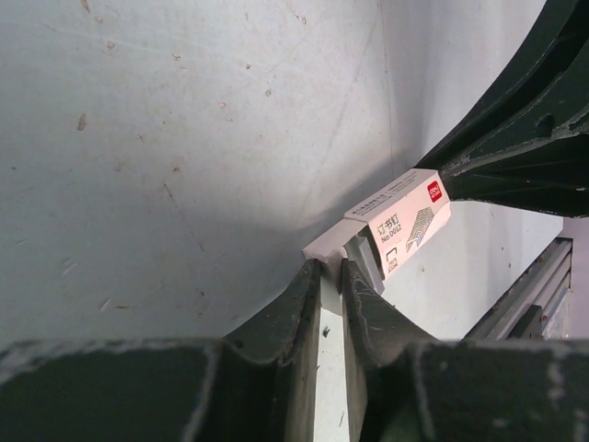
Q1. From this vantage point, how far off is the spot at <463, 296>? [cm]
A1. 26.9 cm

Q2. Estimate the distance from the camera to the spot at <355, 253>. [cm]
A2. 15.1 cm

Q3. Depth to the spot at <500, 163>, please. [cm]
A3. 16.3 cm

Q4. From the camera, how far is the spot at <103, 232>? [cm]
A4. 10.3 cm

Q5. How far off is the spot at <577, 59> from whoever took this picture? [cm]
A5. 11.6 cm

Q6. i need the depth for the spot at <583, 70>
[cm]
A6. 11.3 cm

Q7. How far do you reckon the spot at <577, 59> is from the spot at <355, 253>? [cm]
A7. 9.8 cm

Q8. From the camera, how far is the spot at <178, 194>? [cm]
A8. 11.5 cm

